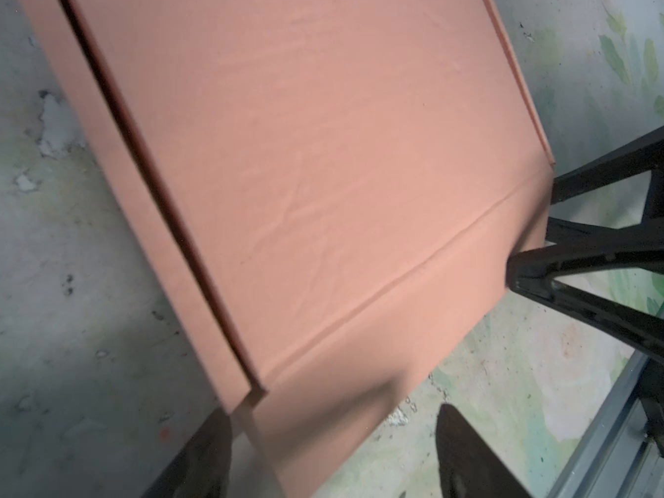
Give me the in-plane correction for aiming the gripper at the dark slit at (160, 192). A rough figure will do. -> I'd say 4 cm to the left and 6 cm up.
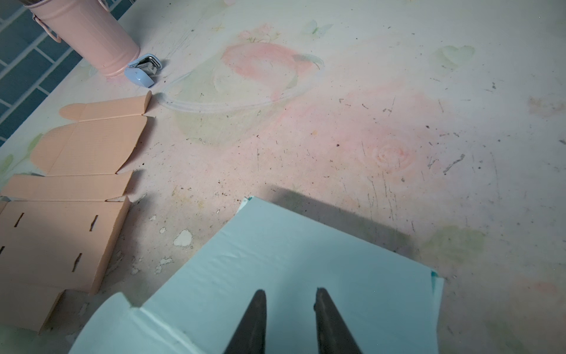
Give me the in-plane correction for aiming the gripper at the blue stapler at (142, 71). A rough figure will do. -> I'd say 24 cm to the left and 10 cm up.
